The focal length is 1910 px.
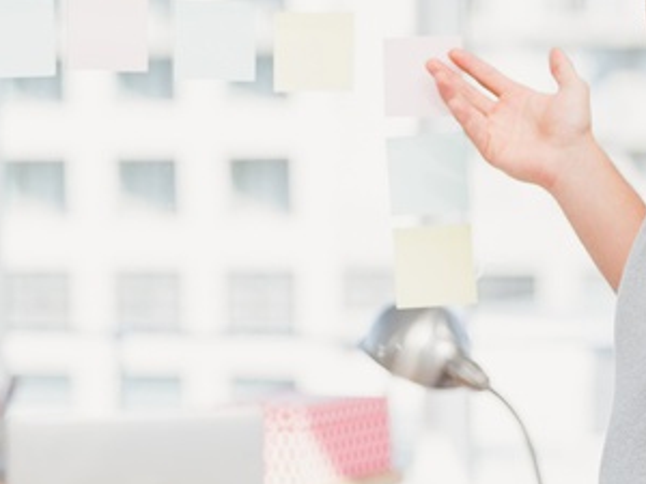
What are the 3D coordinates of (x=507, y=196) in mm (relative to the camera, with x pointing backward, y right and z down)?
(-4711, 455, -112)

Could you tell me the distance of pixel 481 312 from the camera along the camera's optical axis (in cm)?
484

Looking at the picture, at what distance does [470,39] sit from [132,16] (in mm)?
2249

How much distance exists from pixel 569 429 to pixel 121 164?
139cm

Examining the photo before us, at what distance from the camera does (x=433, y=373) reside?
2880mm

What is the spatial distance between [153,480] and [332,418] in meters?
1.38

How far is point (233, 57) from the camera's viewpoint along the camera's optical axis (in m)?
2.62

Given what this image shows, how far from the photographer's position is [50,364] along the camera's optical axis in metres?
5.25

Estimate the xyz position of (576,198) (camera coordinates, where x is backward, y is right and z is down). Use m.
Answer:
(-2.19, 0.29, -0.05)

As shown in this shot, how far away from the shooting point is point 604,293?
15.7 ft

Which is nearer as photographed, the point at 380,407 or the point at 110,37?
the point at 110,37

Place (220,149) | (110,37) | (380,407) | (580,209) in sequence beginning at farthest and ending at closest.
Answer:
(220,149) > (380,407) > (110,37) > (580,209)

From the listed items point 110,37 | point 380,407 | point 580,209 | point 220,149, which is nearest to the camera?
point 580,209

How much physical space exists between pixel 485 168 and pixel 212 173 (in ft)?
2.55

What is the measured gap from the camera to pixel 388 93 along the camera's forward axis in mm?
2490

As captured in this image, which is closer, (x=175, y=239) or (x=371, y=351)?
(x=371, y=351)

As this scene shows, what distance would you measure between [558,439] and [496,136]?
2.62 meters

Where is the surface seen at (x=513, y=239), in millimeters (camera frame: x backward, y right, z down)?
(-4750, 474, -5)

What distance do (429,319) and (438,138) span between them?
0.41 metres

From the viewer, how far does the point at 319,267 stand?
5006 millimetres

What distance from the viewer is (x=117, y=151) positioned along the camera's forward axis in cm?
515

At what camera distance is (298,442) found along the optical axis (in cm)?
409

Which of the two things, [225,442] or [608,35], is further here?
[608,35]
